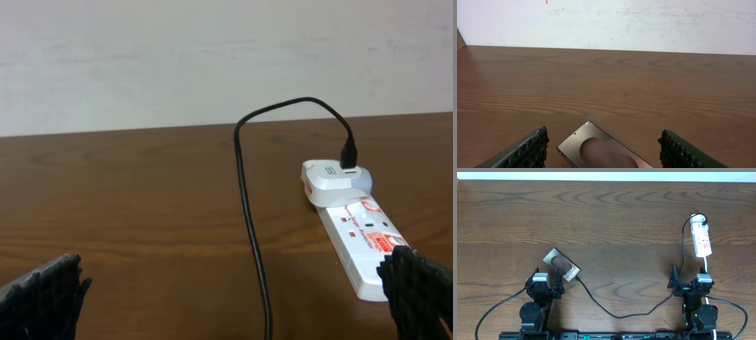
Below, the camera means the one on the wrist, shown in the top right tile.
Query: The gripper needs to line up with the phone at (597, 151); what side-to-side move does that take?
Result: Left by 1.7 cm.
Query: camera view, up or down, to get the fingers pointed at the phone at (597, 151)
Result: Down.
